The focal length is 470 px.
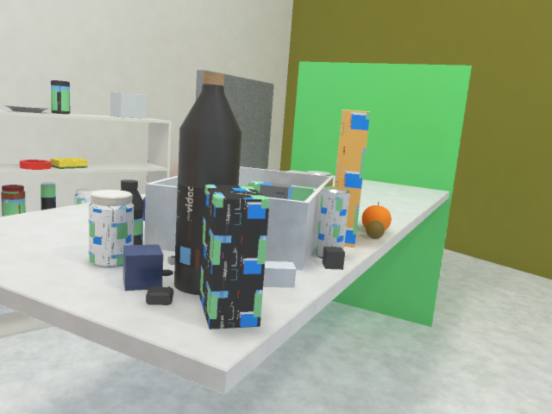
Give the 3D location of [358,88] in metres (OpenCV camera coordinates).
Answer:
(0.366, -0.528, 2.078)

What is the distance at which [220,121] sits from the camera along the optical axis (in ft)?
2.075

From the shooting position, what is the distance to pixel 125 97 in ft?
6.198

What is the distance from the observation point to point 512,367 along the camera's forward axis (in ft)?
5.811

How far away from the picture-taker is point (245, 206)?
21.54 inches

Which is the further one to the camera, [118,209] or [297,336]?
[297,336]

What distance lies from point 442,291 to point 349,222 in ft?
5.874

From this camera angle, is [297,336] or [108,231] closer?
[108,231]

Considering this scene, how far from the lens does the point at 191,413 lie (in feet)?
4.466

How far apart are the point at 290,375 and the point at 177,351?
1.176 m

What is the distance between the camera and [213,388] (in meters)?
0.494

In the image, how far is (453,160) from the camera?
1.937m

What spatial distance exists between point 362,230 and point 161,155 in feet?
3.830

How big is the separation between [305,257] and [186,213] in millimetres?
269

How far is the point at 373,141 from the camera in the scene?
2.080 meters

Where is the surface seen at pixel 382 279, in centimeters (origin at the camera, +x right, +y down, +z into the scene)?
(49.0, 33.1, 214.9)
